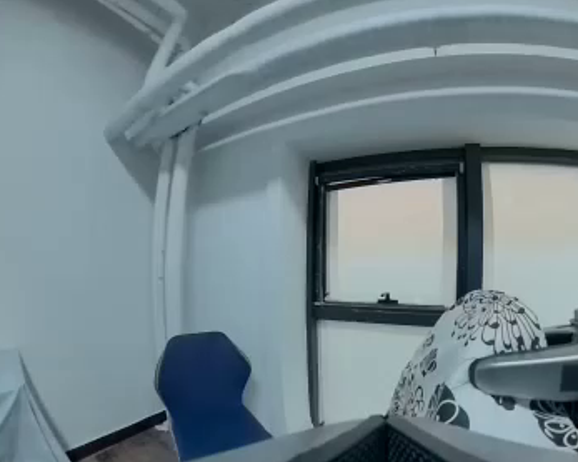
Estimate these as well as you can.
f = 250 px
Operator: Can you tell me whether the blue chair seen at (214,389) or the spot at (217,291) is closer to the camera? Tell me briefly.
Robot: It's the blue chair seen at (214,389).
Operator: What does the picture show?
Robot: A wide-angle view of a pale room with white pipes near the ceiling, a dark-framed window, a blue chair, and a white item with a black floral pattern beside dark gripper parts.
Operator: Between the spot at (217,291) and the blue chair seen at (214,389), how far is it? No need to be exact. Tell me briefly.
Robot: Straight line: 0.6 metres.
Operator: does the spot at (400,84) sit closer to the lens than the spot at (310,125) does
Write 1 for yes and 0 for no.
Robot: 1
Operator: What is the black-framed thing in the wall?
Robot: A window
